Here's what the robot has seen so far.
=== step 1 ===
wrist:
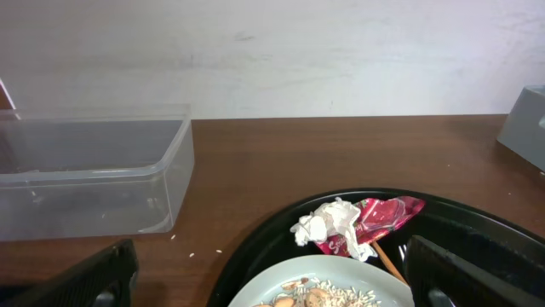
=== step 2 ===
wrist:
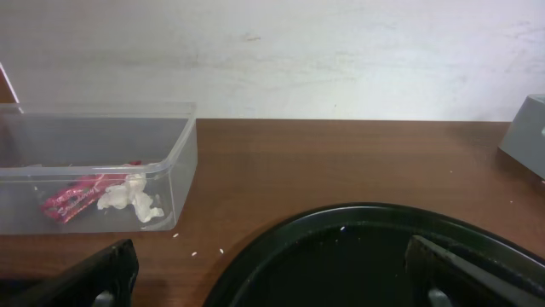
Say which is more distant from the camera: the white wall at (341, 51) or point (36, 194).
the white wall at (341, 51)
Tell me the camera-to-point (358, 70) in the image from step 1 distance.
57.6 cm
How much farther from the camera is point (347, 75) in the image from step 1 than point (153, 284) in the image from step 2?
31.4 cm
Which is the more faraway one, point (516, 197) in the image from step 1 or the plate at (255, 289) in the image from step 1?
point (516, 197) in the image from step 1
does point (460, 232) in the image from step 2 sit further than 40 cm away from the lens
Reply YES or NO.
NO
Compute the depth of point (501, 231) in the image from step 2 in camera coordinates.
33.4 cm
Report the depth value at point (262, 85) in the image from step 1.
58.8 cm
